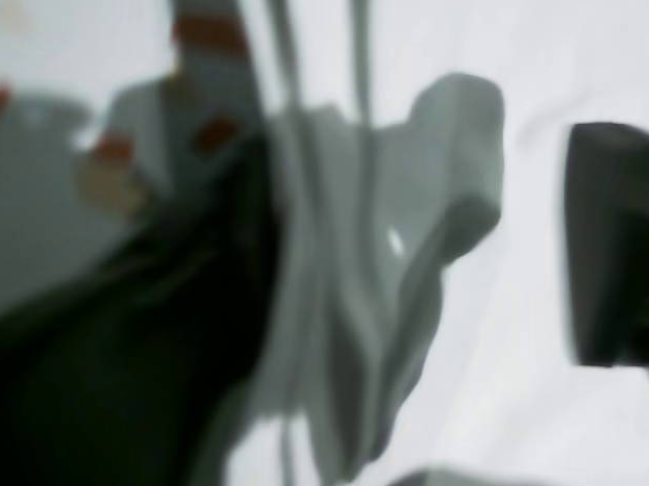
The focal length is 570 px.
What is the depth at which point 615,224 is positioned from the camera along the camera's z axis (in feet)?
0.242

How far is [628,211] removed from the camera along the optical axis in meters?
0.071

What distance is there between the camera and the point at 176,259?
78 mm

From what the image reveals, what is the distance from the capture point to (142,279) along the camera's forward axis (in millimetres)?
74

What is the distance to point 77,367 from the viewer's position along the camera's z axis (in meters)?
0.065

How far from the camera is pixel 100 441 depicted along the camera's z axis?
6.9 cm

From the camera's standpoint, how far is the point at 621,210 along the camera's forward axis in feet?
0.237
